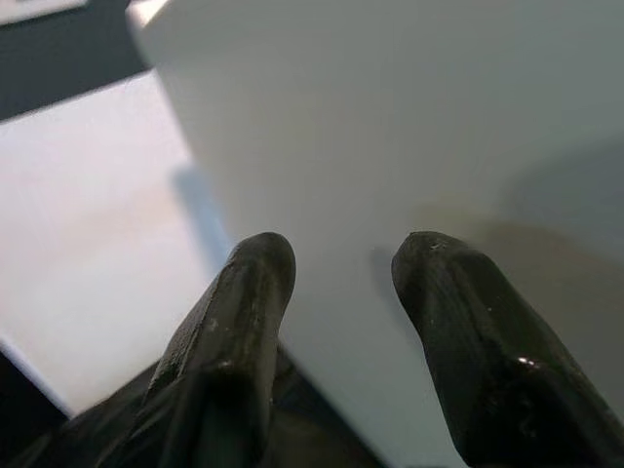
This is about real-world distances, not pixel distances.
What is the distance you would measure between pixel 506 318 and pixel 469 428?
0.020 m

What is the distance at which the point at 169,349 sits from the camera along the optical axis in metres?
0.066

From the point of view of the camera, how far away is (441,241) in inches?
3.39

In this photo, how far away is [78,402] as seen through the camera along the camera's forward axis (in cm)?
54.4

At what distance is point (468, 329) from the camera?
65 millimetres

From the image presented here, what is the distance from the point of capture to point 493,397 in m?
0.060

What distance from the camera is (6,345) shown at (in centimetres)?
48.3

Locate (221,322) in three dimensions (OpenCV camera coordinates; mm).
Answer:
(-15, 14, 63)

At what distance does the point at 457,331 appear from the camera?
68 mm

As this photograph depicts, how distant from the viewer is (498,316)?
0.205ft

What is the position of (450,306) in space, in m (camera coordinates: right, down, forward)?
(0.024, 0.013, 0.071)

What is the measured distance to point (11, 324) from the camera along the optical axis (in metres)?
0.481

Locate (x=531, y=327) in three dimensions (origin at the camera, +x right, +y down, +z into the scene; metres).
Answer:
(0.033, 0.014, 0.061)
